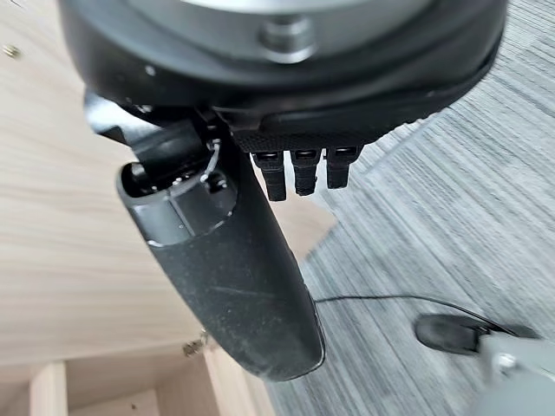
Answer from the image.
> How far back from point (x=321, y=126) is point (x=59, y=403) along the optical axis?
Approximately 11.5 inches
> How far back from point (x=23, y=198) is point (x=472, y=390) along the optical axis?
Approximately 8.8 inches
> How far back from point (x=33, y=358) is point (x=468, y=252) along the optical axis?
Approximately 6.6 inches
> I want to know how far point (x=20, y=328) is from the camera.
Approximately 13.6 inches
